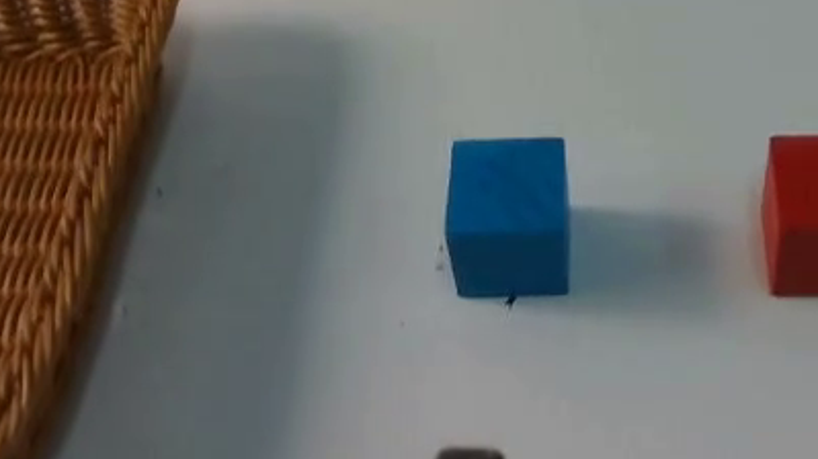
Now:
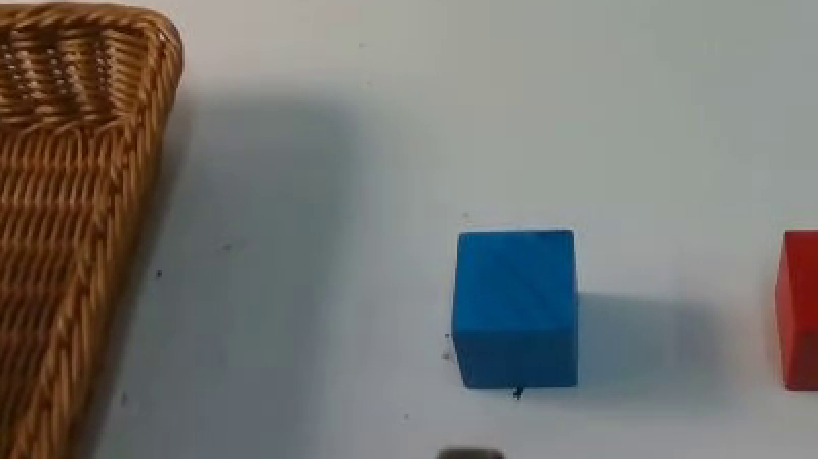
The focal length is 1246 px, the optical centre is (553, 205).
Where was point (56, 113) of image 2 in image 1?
[57, 40]
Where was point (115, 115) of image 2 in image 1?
[116, 42]
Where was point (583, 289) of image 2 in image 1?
[574, 203]
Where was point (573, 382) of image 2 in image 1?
[564, 290]
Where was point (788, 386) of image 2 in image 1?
[773, 292]
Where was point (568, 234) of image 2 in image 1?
[559, 142]
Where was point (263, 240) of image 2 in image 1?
[260, 160]
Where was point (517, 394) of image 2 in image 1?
[510, 302]
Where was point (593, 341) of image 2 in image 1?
[583, 252]
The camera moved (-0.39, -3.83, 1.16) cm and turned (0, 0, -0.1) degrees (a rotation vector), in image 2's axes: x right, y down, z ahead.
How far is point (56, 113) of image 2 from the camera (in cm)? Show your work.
Match in image 1: (57, 40)
Lens distortion: small
With the camera's turn undone = (57, 40) rotated by (0, 0, 0.1) degrees = (57, 39)
Disparity in y = 39 − 113 = -74 px
Pixels from centre = 39 − 205 = -166 px
Depth = (focal length × move down − pixels from centre × move ahead) ÷ disparity = (1246 × (-3.83) − (-166) × 1.16) ÷ (-74) = (-4772.18 − (-192.56)) ÷ (-74) = -4579.62 ÷ (-74) = 61.9 cm
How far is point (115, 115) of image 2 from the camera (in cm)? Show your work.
Match in image 1: (116, 42)
Lens distortion: small
With the camera's turn undone = (116, 42) rotated by (0, 0, 0.1) degrees = (116, 41)
Disparity in y = 41 − 115 = -74 px
Pixels from centre = 41 − 205 = -164 px
Depth = (focal length × move down − pixels from centre × move ahead) ÷ disparity = (1246 × (-3.83) − (-164) × 1.16) ÷ (-74) = (-4772.18 − (-190.24)) ÷ (-74) = -4581.94 ÷ (-74) = 61.9 cm
